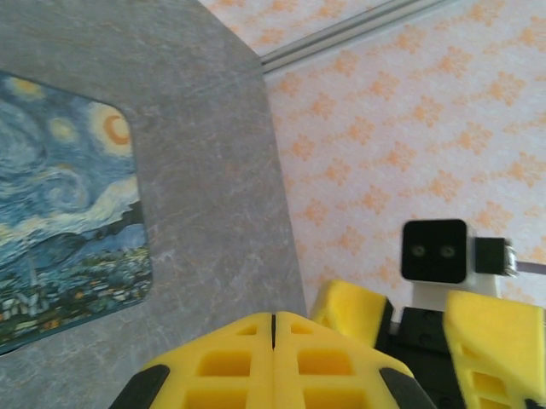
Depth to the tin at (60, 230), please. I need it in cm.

17.0

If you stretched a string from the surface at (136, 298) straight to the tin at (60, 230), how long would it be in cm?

6.2

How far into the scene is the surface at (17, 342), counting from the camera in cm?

14.4

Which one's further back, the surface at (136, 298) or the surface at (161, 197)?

surface at (161, 197)

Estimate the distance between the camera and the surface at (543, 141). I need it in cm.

53.9

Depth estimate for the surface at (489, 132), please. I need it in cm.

57.1

